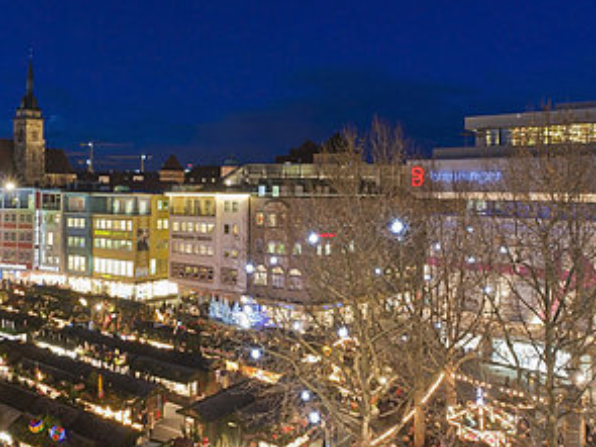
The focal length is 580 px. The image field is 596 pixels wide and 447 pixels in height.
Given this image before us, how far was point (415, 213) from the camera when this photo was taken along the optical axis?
2546cm

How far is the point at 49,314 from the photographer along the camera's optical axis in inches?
1500

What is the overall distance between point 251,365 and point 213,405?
823 cm

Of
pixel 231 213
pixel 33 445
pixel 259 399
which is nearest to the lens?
pixel 33 445

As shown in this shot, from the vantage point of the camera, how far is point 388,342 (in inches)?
896

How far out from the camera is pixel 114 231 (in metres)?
48.3

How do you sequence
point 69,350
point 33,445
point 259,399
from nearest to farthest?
point 33,445
point 259,399
point 69,350

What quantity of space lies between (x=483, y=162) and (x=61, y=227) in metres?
35.6

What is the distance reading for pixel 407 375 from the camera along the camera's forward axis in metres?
24.8

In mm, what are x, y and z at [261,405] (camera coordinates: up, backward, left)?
(-7212, -23663, 1607)

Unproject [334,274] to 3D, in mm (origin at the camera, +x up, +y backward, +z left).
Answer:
(-1901, -22917, -1220)

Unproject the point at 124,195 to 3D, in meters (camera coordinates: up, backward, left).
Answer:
(2.40, -48.19, 15.10)

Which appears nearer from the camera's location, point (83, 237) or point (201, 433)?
point (201, 433)

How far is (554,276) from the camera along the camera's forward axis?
16.7 meters

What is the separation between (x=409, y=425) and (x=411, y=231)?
26.4ft

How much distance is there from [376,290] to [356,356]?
2.39 metres

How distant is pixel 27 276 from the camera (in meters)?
52.8

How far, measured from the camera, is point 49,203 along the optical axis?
5200 cm

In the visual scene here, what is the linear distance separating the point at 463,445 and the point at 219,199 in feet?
91.2

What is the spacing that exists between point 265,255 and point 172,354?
15936 mm

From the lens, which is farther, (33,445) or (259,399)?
(259,399)

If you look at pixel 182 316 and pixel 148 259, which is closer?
pixel 182 316

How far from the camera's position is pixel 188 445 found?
1979 cm
